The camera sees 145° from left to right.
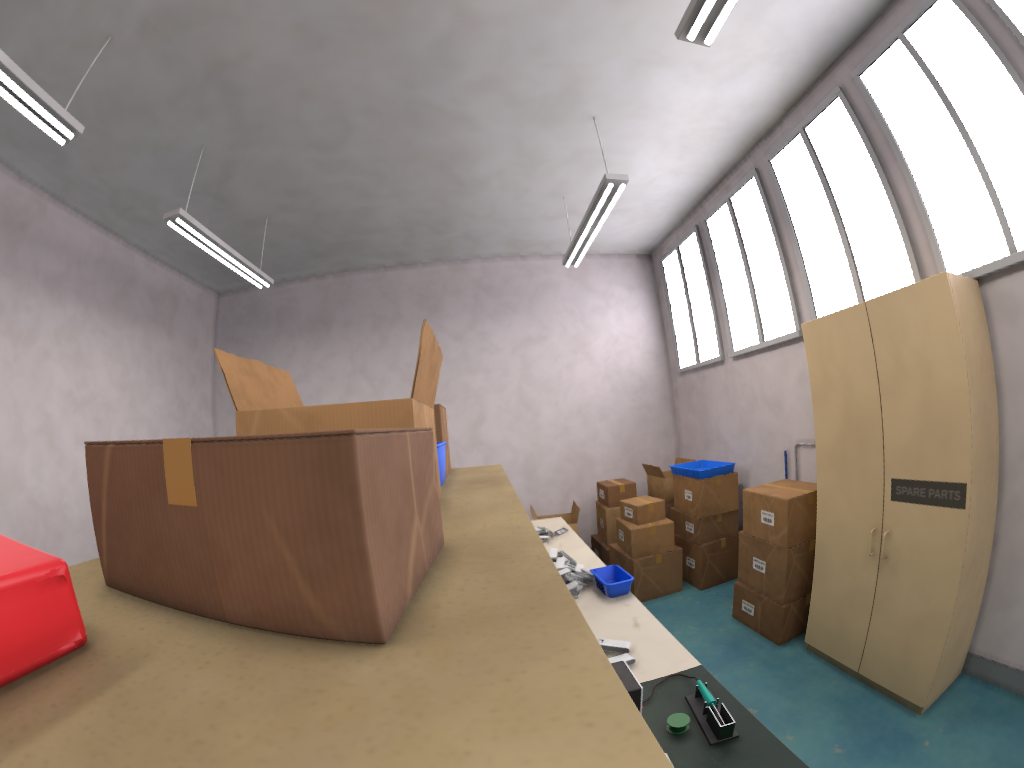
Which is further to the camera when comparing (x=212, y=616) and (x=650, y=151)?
(x=650, y=151)

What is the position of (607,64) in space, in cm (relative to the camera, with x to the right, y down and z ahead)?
(50.6, -169.4, 163.5)

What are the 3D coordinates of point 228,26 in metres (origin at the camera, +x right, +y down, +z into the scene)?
(-1.270, -1.602, 0.969)

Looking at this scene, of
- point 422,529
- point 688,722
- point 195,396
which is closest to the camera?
point 422,529

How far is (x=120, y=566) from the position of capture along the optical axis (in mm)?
300

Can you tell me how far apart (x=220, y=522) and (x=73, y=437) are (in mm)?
3313

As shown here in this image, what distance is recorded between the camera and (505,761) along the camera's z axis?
157 mm

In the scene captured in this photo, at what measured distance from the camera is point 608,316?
13.935 ft

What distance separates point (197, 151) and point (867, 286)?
403.3cm

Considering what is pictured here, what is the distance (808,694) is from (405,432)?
2239 millimetres

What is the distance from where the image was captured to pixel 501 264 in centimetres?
422.0

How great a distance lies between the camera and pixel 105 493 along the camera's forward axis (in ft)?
1.01

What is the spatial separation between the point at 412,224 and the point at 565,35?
2197 millimetres

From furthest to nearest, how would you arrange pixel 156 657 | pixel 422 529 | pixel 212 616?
pixel 422 529 → pixel 212 616 → pixel 156 657

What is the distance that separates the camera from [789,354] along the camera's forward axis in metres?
2.33

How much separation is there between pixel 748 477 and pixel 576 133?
114.30 inches

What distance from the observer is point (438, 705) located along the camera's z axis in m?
0.21

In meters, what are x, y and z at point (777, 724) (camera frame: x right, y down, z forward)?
(1.183, 1.518, 1.060)

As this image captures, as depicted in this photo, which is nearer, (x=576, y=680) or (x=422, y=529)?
(x=576, y=680)

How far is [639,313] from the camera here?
4.28m

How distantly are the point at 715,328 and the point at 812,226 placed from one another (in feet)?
4.60

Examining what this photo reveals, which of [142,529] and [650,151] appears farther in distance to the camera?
[650,151]

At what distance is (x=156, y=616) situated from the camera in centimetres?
27.0
